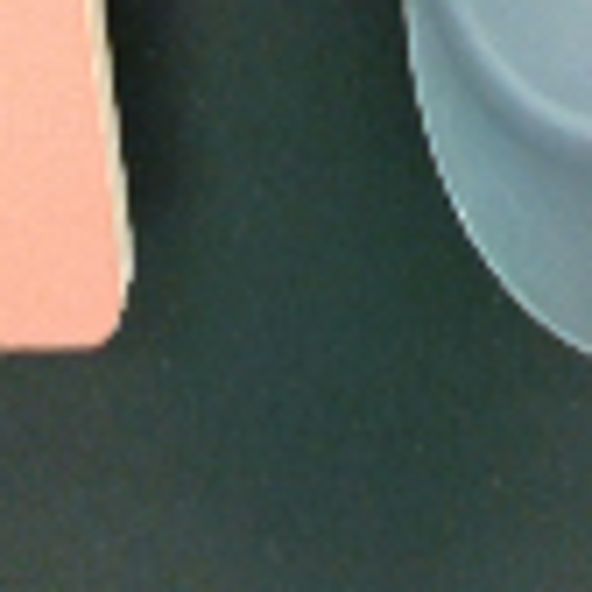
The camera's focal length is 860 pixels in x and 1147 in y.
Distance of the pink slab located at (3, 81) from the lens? 0.167 m
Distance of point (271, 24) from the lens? 0.202 m
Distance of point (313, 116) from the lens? 0.210 m
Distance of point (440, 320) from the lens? 0.231 m
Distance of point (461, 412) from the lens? 0.242 m
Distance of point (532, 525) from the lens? 0.257 m
